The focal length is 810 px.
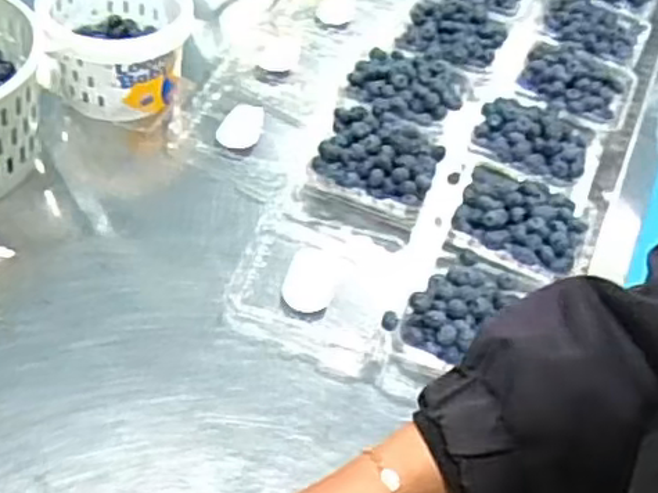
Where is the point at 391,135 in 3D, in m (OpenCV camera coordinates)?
(0.057, -0.103, 0.747)

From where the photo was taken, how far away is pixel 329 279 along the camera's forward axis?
0.674m

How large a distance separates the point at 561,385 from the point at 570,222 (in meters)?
0.374

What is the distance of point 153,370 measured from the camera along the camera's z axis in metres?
0.604

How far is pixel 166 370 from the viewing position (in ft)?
1.986

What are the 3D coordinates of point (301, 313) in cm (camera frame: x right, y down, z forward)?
(-2.3, 5.3, 65.5)

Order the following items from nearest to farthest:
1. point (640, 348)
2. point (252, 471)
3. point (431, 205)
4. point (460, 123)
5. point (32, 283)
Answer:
1. point (640, 348)
2. point (252, 471)
3. point (32, 283)
4. point (431, 205)
5. point (460, 123)

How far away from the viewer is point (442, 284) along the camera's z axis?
26.06 inches

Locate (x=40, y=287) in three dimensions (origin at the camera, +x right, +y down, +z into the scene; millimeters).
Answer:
(-231, 33, 644)

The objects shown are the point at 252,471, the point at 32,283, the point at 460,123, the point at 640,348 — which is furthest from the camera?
the point at 460,123

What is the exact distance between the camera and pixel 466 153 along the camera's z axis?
769mm

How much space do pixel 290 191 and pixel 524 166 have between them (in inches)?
8.79

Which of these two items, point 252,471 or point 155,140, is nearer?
point 252,471

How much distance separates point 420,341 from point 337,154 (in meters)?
0.197

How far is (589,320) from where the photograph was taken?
1.322 feet

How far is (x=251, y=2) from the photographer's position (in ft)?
3.035

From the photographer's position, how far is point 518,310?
427 millimetres

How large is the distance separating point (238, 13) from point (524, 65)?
0.320 meters

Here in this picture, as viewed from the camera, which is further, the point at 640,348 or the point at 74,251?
the point at 74,251

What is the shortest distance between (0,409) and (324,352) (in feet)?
0.790

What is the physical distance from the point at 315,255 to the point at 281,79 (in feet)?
0.755

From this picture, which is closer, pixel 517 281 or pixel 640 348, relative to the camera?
pixel 640 348

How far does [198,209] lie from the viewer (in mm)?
713
